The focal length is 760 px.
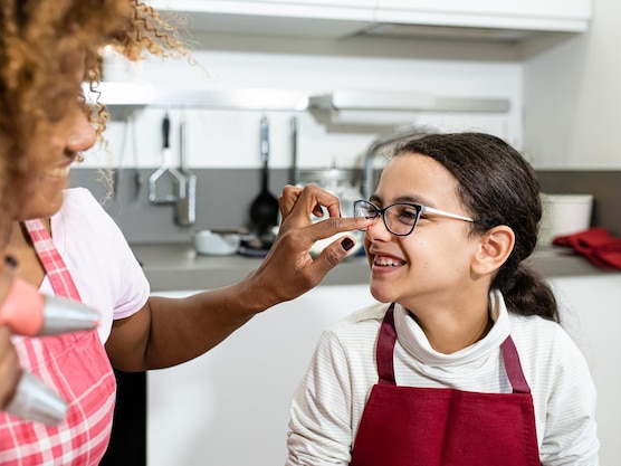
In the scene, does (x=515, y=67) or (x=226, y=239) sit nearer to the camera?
(x=226, y=239)

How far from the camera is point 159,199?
2272 millimetres

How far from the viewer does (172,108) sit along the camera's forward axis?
89.2 inches

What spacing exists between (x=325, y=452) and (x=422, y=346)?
219 mm

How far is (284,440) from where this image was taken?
5.92ft

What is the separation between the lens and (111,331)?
1.07 m

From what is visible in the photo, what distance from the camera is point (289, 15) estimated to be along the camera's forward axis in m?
2.04

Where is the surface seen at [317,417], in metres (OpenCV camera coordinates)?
(0.01, 0.28, 1.18)

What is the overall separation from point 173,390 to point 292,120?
0.99 meters

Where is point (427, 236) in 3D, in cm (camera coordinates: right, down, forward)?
(18, 1, 118)

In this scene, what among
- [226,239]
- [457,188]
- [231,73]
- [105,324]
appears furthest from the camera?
[231,73]

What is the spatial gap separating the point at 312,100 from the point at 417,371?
1.27 m

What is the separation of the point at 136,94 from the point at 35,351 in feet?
4.49

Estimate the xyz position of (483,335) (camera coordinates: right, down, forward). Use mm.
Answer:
(287, 171, 1269)

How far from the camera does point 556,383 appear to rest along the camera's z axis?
120 centimetres

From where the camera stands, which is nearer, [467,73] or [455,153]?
[455,153]

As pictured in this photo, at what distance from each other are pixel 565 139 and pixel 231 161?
1.06 metres

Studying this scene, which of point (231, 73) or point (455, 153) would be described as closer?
point (455, 153)

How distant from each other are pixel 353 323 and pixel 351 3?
1.12 metres

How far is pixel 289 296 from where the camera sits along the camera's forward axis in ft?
3.42

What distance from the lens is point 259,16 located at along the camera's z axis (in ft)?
6.71

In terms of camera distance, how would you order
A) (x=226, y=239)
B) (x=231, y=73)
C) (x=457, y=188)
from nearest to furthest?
(x=457, y=188) < (x=226, y=239) < (x=231, y=73)

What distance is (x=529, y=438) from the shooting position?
117 centimetres
